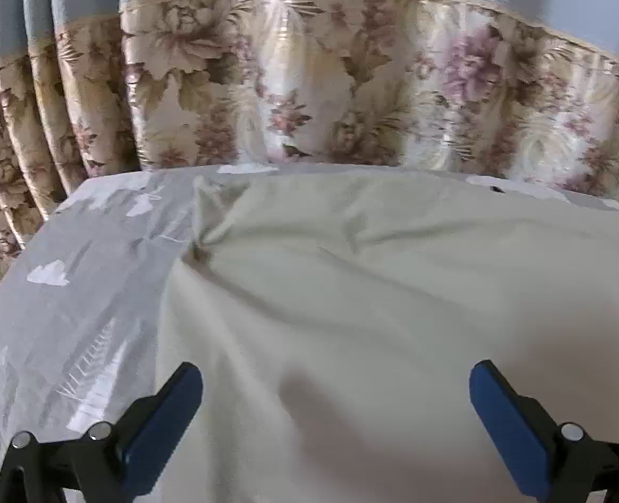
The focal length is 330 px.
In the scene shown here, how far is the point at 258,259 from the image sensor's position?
8.77 inches

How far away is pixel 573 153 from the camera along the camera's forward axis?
41.5cm

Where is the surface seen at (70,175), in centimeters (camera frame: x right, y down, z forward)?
(-41.6, -13.5, 44.2)

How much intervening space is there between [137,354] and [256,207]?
0.140 meters

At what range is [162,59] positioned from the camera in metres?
0.362

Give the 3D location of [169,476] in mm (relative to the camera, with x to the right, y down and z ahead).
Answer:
(-82, 125, 139)

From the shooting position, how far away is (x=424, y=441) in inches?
5.46

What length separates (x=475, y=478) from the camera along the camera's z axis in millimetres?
120

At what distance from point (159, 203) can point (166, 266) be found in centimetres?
11.7

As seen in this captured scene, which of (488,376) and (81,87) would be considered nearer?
(488,376)

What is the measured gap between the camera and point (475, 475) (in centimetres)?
12.1

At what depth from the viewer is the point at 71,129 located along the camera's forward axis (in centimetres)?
40.2

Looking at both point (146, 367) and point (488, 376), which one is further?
point (146, 367)

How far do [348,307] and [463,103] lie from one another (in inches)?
14.93

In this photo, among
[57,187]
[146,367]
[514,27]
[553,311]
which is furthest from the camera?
[57,187]

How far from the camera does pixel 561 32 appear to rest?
0.314 meters

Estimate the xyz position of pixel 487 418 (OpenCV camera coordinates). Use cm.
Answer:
(5.8, 5.5, 8.5)

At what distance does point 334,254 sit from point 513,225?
149mm

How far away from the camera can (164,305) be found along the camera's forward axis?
0.193m

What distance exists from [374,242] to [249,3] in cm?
37.8

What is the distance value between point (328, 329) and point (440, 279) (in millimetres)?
80

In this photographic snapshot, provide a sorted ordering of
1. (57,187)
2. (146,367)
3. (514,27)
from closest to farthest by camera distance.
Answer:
1. (146,367)
2. (514,27)
3. (57,187)

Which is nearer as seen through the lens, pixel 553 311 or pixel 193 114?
pixel 553 311
